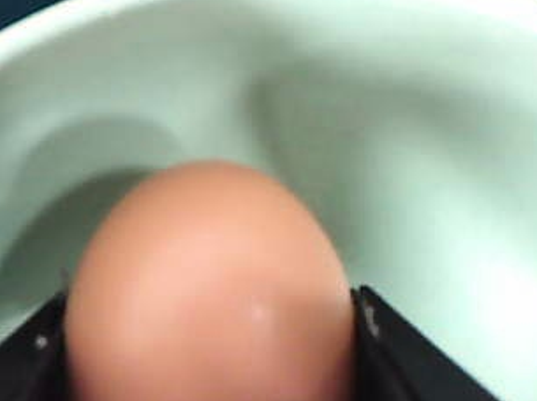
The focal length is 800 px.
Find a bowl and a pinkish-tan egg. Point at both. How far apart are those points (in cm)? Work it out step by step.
Bowl: pixel (478, 162), depth ~ 12.1 cm
Pinkish-tan egg: pixel (210, 345), depth ~ 9.5 cm
Offset across the image ~ 4.5 cm
Depth offset = 12.1 - 9.5 = 2.6 cm
Total distance = sqrt(offset across the image**2 + depth offset**2) = sqrt(4.5**2 + 2.6**2) = 5.2 cm
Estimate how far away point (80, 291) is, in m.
0.105
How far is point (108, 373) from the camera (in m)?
0.098
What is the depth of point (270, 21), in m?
0.099
